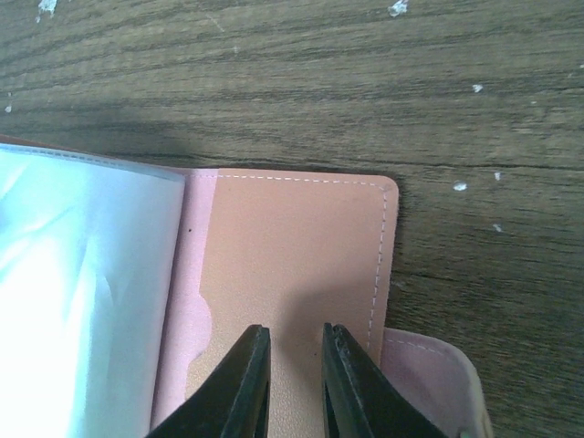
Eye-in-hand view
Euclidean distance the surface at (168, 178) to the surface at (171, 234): 1.8 centimetres
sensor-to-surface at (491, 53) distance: 9.5 centimetres
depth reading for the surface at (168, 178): 11.4 centimetres
